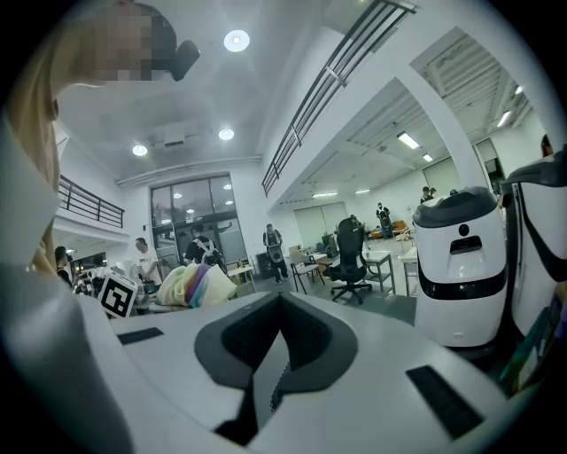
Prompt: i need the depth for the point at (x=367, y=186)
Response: 218.6 inches

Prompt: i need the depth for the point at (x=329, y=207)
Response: 271.3 inches

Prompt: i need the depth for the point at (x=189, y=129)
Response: 140.5 inches

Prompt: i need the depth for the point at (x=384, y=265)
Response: 103.0 inches

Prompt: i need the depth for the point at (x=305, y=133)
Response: 104.3 inches

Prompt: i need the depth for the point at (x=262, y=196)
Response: 235.1 inches

